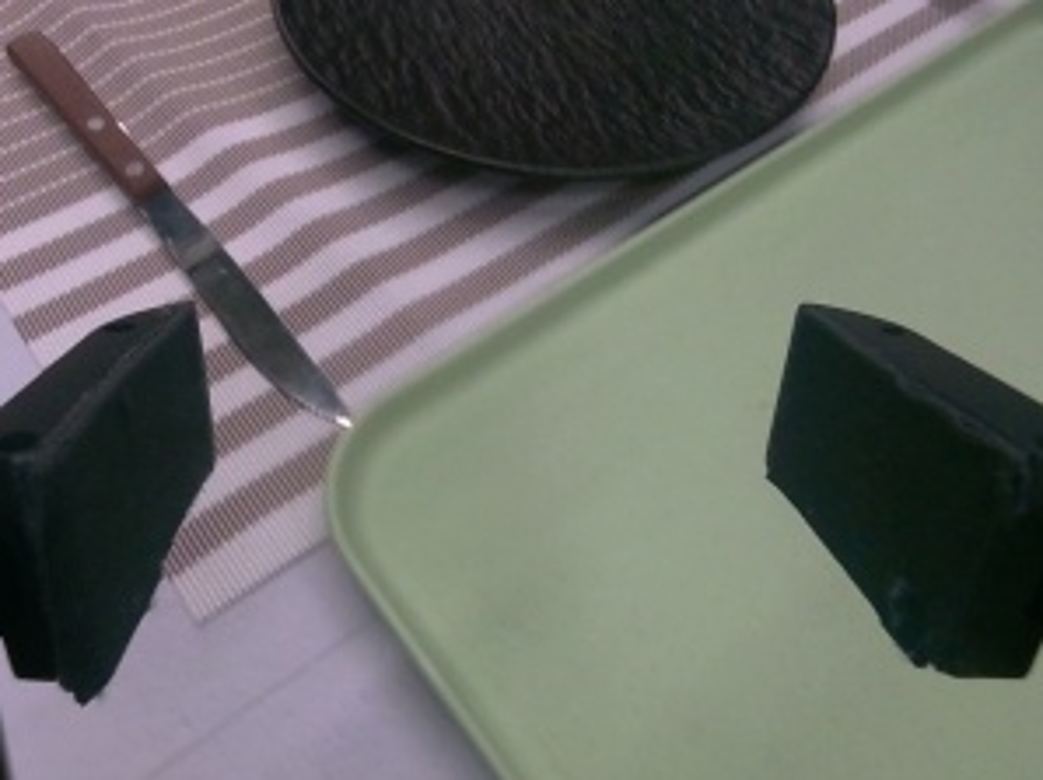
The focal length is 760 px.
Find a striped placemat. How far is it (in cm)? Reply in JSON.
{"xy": [397, 246], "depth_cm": 24.7}
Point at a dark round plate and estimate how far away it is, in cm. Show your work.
Pixel: (568, 89)
Opposite edges: (327, 89), (810, 89)
Span in pixels = 810 - 327 = 483 px
Real span ≈ 16.5 cm
Distance from the camera = focal length · real span / span in pixels = 760 · 16.5 / 483 = 26.0 cm
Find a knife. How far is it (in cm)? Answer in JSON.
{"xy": [225, 288], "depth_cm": 23.6}
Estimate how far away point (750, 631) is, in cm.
18.8
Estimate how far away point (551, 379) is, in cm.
22.1
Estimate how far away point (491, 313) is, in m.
0.236
